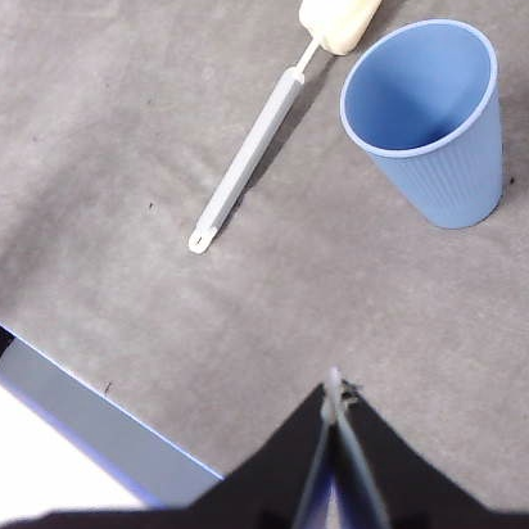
Operator: Q: Based on the wrist camera image, which vertical direction must the end effector shift to point directly at the ribbed blue cup?
Robot: Up, toward the ribbed blue cup.
Operator: Please report the distance between the lens and the ribbed blue cup. I need it in m.
Robot: 0.350 metres from the camera.
Operator: From the jaws, how far left or right is the ribbed blue cup? I need it in m.
Robot: I'd say 0.052 metres right.
